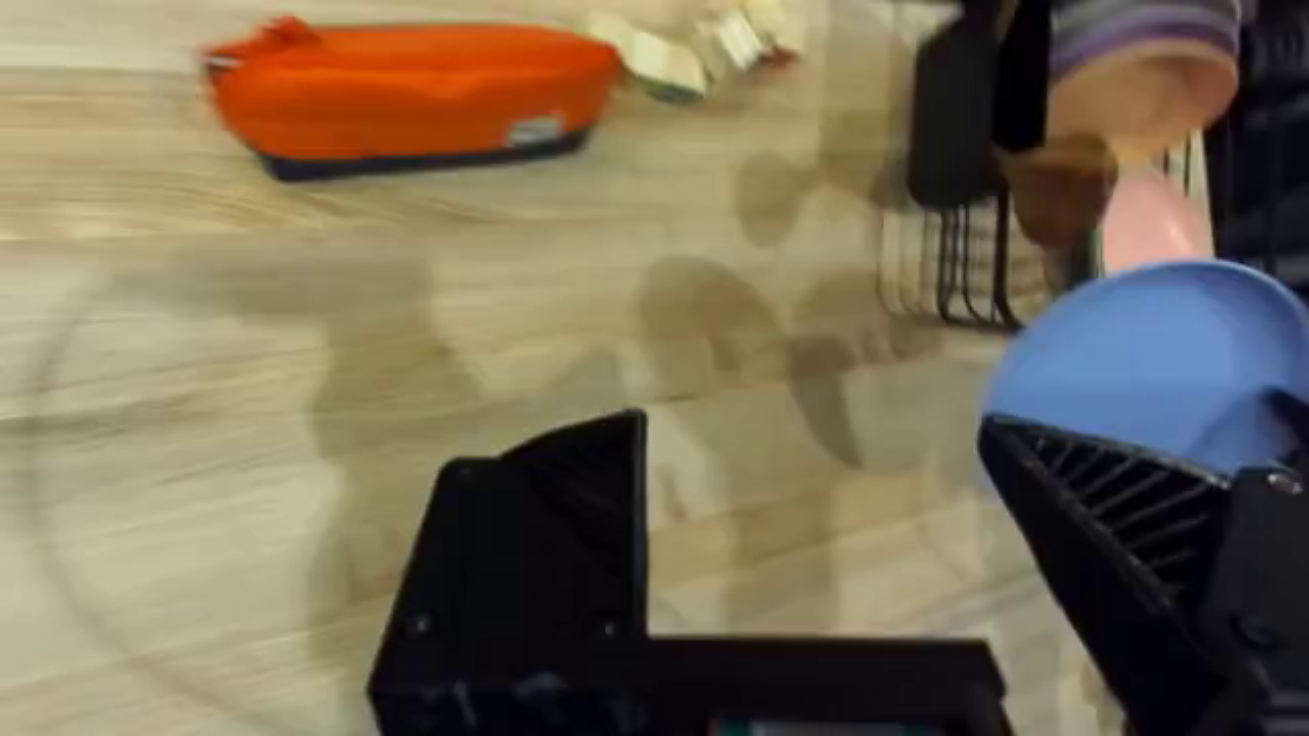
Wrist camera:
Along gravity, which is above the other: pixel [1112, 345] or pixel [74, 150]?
pixel [1112, 345]

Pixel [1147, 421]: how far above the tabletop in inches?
about 9.7 inches

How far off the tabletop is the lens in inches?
about 19.5 inches

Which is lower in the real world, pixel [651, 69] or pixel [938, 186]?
pixel [651, 69]

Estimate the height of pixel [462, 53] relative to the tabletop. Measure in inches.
about 3.6 inches

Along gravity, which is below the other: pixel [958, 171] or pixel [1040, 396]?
pixel [958, 171]

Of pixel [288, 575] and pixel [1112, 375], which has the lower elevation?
pixel [288, 575]

